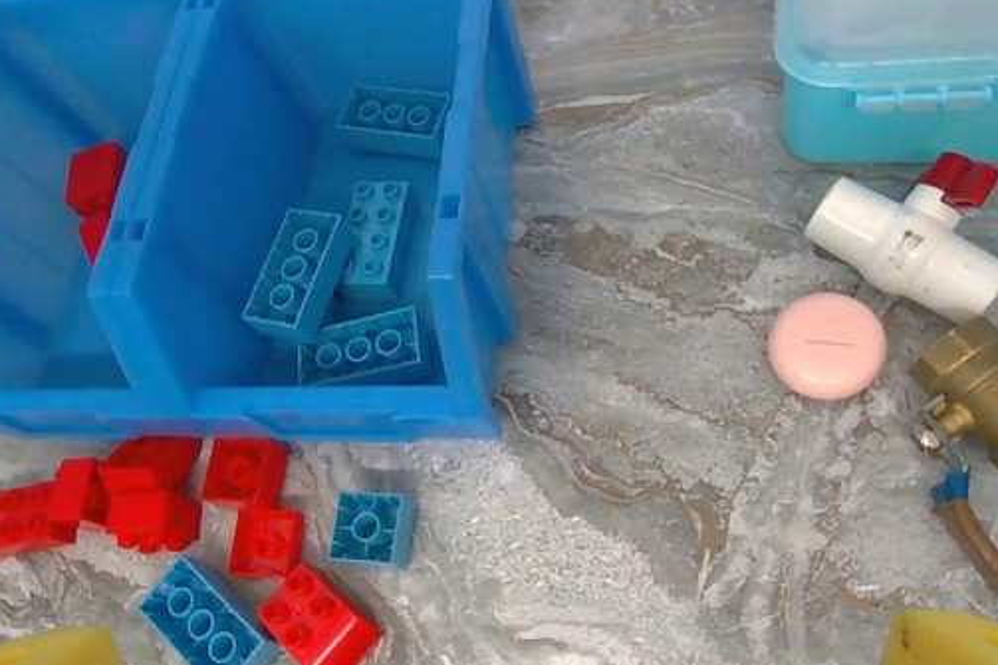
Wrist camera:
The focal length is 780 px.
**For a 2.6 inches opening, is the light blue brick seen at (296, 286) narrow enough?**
Yes

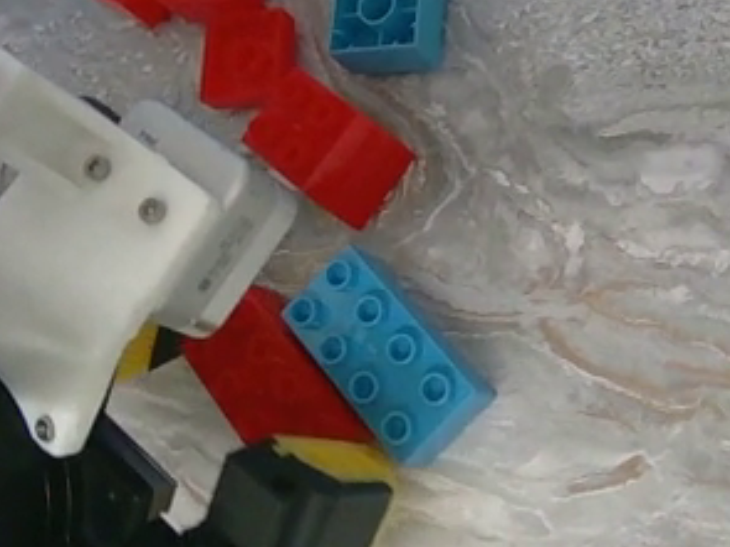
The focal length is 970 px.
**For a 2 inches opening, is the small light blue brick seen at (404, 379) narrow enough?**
Yes

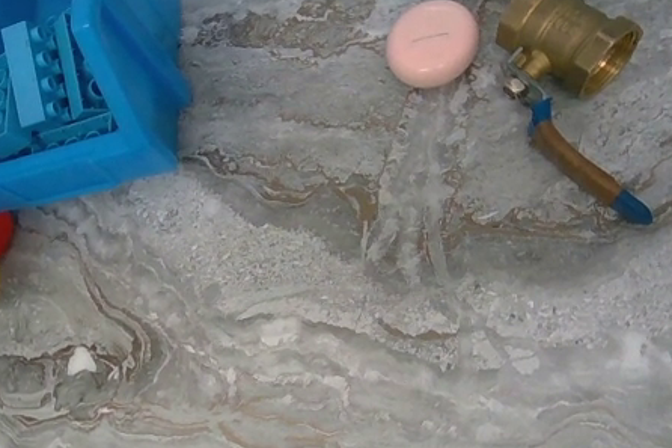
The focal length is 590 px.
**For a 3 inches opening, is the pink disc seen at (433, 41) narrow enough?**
Yes

